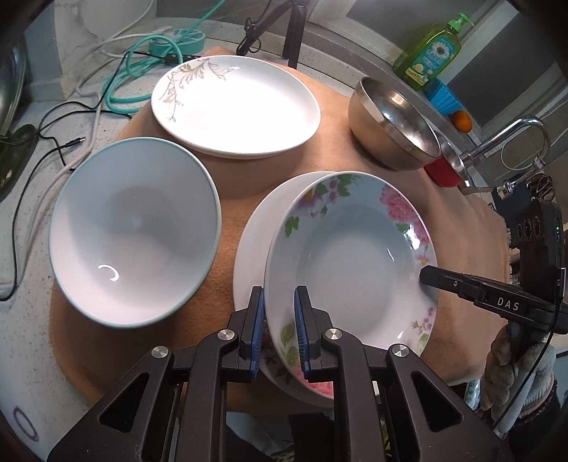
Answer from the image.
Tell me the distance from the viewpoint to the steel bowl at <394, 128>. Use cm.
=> approximately 18.3 centimeters
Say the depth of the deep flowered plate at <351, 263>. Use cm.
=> approximately 17.0 centimeters
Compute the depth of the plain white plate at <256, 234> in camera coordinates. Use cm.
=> approximately 14.4 centimeters
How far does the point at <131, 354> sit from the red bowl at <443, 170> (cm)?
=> approximately 45.6 centimeters
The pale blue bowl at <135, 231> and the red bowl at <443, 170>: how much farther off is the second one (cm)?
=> approximately 14.7 centimeters
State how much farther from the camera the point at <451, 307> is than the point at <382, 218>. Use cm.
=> approximately 5.4 centimeters
